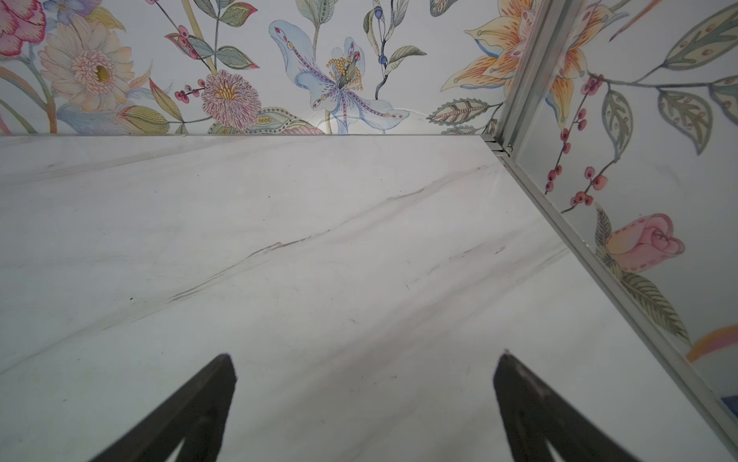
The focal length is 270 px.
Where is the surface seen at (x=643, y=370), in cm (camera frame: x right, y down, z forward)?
(19.0, 9.0, 19.5)

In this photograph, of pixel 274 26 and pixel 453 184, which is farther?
pixel 274 26

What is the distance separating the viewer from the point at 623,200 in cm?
29.8

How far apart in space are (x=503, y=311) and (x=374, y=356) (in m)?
0.110

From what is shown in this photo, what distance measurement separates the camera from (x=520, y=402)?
8.4 cm

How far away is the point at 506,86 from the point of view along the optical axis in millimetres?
434

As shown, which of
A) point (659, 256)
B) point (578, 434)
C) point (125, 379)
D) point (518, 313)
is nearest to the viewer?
point (578, 434)

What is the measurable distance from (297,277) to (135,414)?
0.405 ft

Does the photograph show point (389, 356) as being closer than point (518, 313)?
Yes

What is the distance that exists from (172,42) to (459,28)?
1.370 feet

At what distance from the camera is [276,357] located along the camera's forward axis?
0.618 feet

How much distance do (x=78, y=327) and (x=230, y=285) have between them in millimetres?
104

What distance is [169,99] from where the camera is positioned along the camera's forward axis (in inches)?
16.11

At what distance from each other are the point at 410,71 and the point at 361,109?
95 millimetres

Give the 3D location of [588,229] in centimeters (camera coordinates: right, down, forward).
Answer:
(27.2, -0.3, 34.0)

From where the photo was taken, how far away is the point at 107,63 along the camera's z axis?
0.372 metres

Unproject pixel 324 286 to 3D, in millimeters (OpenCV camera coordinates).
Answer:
(-38, 43, 228)

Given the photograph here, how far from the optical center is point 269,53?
0.387m

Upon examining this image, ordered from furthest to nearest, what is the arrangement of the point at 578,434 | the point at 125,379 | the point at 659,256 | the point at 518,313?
1. the point at 659,256
2. the point at 518,313
3. the point at 125,379
4. the point at 578,434

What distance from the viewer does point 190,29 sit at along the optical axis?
35.9 centimetres

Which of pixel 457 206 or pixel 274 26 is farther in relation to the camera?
pixel 274 26

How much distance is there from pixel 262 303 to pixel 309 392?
7.5 centimetres

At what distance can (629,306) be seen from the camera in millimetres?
273
